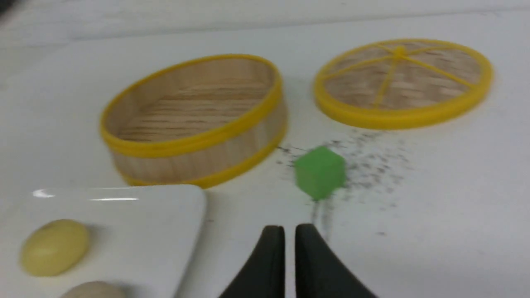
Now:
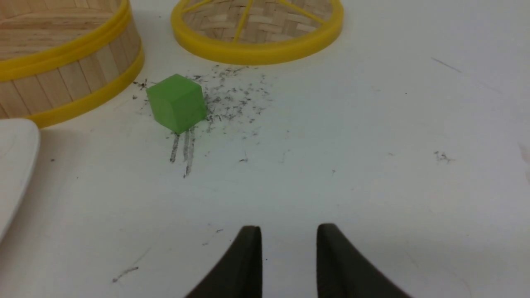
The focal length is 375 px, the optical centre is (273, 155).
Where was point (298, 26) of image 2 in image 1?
[442, 90]
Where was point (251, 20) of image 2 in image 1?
[392, 86]
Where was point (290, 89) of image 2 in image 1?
[431, 158]
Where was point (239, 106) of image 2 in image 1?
[377, 173]
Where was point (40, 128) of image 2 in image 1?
[204, 188]
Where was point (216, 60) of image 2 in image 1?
[354, 125]
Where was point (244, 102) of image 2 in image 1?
[382, 170]
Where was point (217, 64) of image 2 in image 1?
[354, 129]
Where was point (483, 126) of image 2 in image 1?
out of view
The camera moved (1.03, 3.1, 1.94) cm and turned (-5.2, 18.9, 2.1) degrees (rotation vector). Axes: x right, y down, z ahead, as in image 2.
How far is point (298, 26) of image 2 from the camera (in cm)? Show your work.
Same point in image 1: (442, 90)
Lens distortion: small
Corrected for the turn = (442, 90) rotated by (5.2, -18.9, -2.1) degrees = (307, 57)
Parallax in y = 57 - 26 = 31 px
Pixels from centre = 57 - 155 = -98 px
Depth = (focal length · move down - pixels from centre · move ahead) / parallax = (375 · 3.1 - (-98) · 1.94) / 31 = (1162.5 - (-190.12)) / 31 = 1352.62 / 31 = 43.6 cm
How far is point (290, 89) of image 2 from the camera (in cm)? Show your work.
Same point in image 1: (431, 158)
Lens distortion: small
Corrected for the turn = (431, 158) rotated by (5.2, -18.9, -2.1) degrees = (299, 121)
Parallax in y = 121 - 89 = 32 px
Pixels from centre = 121 - 155 = -34 px
Depth = (focal length · move down - pixels from centre · move ahead) / parallax = (375 · 3.1 - (-34) · 1.94) / 32 = (1162.5 - (-65.96)) / 32 = 1228.46 / 32 = 38.4 cm
